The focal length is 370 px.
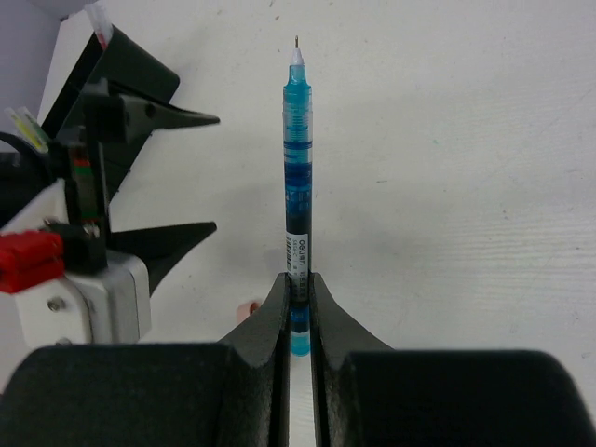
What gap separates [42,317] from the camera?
0.146 meters

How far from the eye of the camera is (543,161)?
0.827ft

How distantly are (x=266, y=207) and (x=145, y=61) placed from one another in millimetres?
255

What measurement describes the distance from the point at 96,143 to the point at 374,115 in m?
0.229

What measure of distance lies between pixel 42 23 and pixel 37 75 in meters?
0.116

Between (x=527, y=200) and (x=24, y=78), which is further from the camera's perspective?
(x=24, y=78)

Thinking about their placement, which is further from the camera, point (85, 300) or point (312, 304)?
point (85, 300)

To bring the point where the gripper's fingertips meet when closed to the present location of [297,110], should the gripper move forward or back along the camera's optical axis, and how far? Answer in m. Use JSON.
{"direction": "back", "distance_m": 0.033}

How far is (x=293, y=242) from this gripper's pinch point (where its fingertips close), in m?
0.020

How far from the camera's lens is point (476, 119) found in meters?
0.282

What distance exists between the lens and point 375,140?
0.322m

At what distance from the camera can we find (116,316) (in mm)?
147

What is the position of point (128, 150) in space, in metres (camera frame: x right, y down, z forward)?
(-0.239, -0.106, 0.491)

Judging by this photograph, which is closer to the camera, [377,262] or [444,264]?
[444,264]

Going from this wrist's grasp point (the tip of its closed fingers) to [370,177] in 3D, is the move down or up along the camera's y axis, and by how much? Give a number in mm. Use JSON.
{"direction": "up", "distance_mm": 63}

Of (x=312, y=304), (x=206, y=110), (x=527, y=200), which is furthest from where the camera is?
(x=206, y=110)

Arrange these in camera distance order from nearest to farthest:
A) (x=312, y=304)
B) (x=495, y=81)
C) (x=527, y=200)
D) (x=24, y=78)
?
(x=312, y=304) → (x=527, y=200) → (x=495, y=81) → (x=24, y=78)

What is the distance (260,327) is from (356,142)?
26.7cm

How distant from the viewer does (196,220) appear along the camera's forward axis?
1.365 ft

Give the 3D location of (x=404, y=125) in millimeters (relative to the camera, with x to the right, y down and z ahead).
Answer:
(85, -89, 311)

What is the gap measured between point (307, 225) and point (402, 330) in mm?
176

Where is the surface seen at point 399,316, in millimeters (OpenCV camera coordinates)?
(72, 66, 279)

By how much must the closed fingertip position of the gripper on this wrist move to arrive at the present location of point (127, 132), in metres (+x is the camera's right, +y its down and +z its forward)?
(-0.094, -0.070, 0.046)

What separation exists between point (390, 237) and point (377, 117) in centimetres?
11.1

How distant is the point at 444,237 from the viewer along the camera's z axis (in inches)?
10.82

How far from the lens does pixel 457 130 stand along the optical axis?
0.287m

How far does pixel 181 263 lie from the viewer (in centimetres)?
41.1
